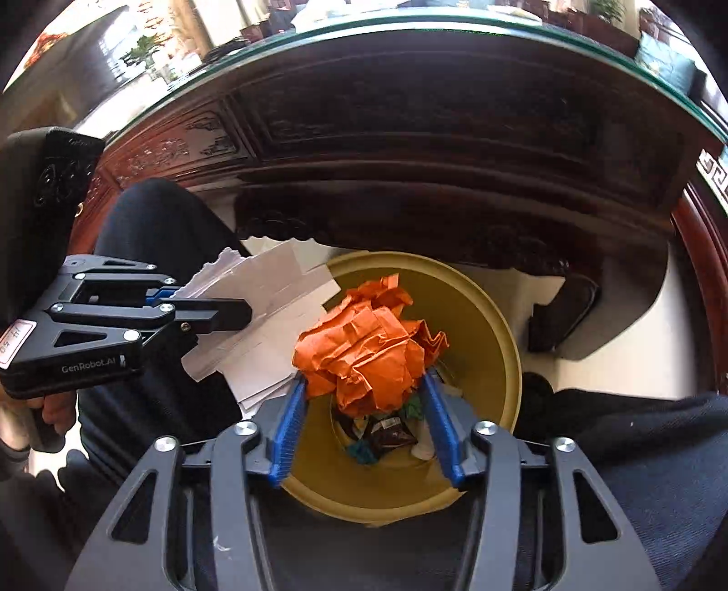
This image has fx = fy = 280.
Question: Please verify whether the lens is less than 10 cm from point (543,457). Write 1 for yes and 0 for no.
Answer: 1

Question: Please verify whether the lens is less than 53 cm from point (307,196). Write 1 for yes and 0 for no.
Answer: 1

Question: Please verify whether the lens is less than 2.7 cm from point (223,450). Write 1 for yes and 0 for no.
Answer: 0

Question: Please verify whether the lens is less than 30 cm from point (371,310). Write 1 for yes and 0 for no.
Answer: 1

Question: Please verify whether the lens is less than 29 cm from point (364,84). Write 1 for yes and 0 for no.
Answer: 1

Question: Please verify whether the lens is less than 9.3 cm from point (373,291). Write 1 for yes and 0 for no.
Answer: 0

